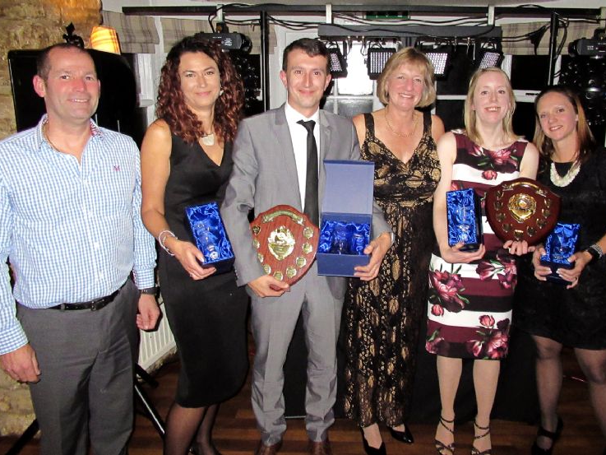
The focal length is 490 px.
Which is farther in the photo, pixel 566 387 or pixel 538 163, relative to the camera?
pixel 566 387

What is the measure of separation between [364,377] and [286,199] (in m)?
0.99

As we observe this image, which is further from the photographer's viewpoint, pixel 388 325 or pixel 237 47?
pixel 237 47

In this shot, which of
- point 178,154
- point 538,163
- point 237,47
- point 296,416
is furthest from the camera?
point 237,47

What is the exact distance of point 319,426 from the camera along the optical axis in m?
2.16

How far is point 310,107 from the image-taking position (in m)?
1.92

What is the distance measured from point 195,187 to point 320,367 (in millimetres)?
932

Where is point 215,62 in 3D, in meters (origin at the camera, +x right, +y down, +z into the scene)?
(-0.34, -0.64, 1.89)

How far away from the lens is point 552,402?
2369mm

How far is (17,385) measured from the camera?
8.29 feet

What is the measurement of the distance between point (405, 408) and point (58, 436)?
1544 mm

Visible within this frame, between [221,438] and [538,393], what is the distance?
5.47 feet

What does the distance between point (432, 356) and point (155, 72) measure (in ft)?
10.7

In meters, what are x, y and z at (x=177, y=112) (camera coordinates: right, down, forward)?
(-0.48, -0.44, 1.86)

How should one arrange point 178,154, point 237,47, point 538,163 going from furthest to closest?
point 237,47 > point 538,163 > point 178,154

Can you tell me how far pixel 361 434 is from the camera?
2623 millimetres

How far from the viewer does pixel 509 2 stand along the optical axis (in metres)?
4.86

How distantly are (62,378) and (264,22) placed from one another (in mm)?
3363

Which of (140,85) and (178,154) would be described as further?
(140,85)

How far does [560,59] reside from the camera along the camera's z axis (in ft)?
15.7

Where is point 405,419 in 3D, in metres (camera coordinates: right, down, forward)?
(0.52, 0.97, 2.45)

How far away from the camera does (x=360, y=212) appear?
187cm

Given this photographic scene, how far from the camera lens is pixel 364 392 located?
233cm
